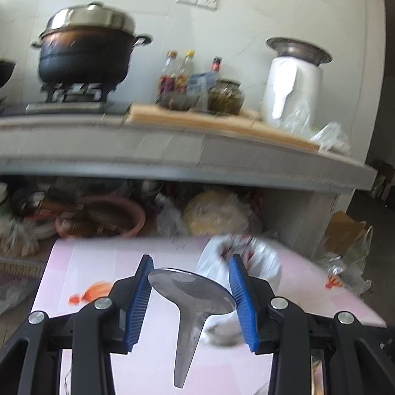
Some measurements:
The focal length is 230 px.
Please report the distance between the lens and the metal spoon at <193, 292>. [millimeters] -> Looks like 102 millimeters.
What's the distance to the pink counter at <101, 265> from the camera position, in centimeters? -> I'd estimate 44.2 centimeters.
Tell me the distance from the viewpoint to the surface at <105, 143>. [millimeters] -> That's 366 millimeters.
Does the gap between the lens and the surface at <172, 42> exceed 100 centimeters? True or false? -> false
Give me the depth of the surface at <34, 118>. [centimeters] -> That's 31.9 centimeters.
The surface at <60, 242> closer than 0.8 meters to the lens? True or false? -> true
